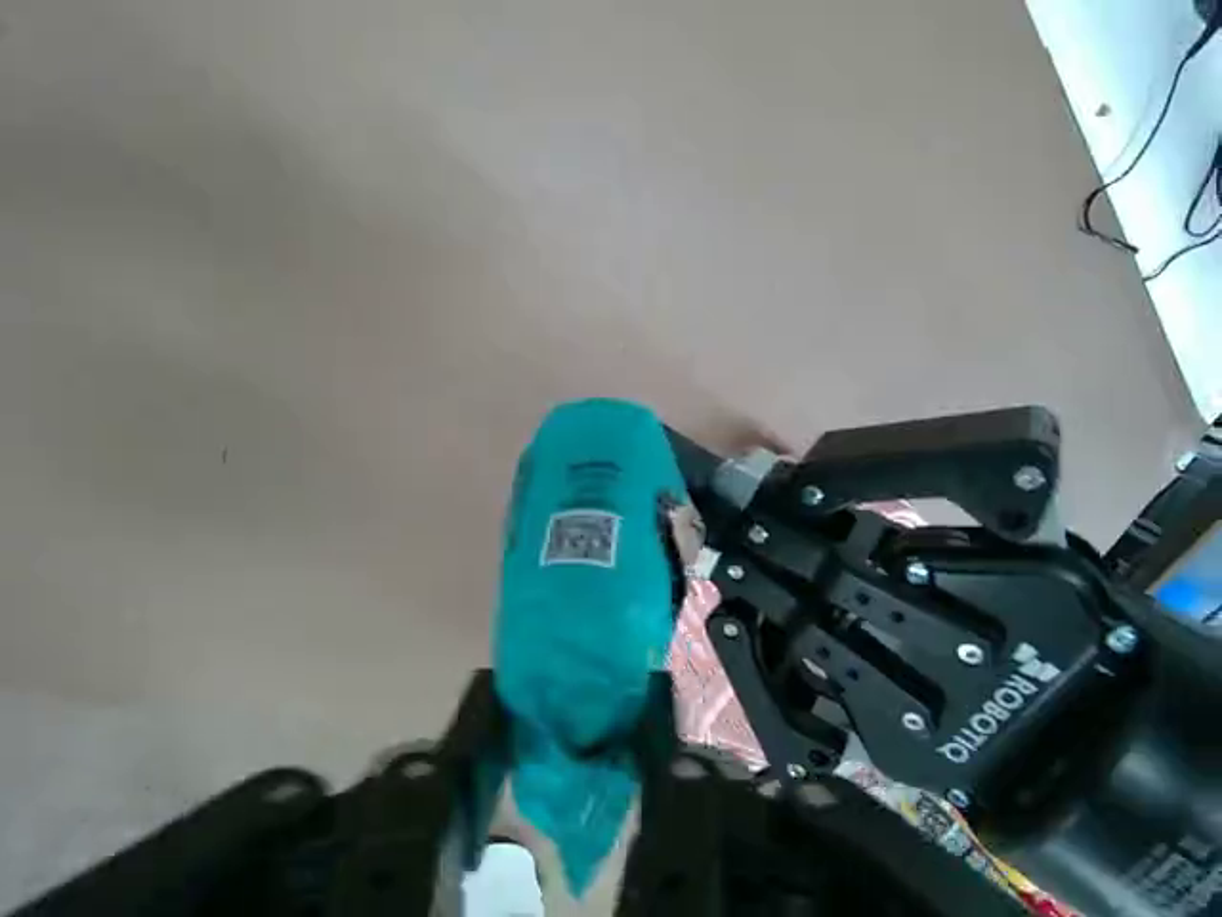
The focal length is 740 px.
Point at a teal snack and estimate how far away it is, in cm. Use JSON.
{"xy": [581, 591], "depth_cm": 13.4}
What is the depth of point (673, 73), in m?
0.503
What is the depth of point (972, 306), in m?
0.746
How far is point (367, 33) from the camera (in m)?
0.416
